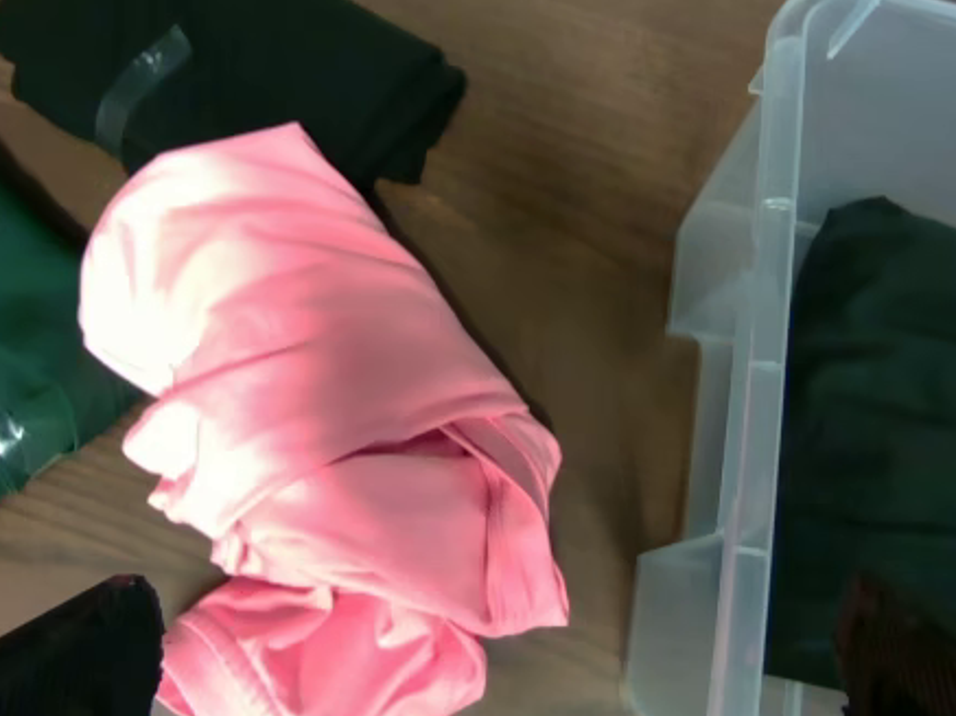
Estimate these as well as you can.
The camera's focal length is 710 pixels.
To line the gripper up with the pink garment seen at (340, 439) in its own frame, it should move 5.0 cm left and 6.2 cm down.
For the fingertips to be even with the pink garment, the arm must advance 13.7 cm.
